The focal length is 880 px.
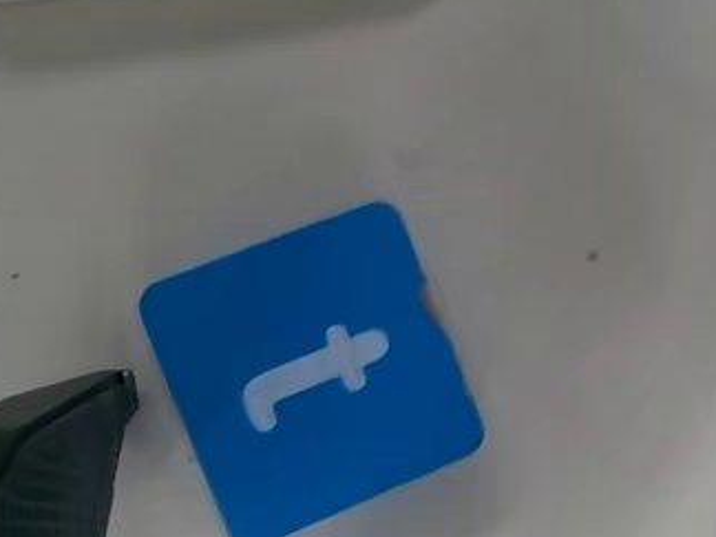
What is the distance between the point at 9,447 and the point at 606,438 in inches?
2.91

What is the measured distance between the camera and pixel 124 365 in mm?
106

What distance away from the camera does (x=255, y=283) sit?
99mm

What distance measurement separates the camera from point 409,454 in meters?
0.098

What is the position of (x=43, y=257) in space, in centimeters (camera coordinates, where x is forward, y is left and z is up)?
(10.6, 3.7, 0.1)

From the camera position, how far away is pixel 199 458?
0.096m

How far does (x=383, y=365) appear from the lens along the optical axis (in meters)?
0.099

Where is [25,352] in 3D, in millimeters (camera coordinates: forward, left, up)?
(105, 39, -10)

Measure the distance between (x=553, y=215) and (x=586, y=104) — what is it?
0.016 metres

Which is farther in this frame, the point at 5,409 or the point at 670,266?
the point at 670,266

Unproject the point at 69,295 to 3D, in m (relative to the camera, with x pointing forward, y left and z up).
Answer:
(0.106, 0.034, -0.003)

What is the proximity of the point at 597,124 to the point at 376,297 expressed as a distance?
0.138ft

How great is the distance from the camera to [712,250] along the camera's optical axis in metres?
0.120

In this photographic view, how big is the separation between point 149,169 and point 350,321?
3.2cm

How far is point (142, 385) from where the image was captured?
0.347 feet

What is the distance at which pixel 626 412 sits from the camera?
0.113 meters

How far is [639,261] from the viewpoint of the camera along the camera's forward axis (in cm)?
11.7

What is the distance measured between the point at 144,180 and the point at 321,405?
1.40 inches
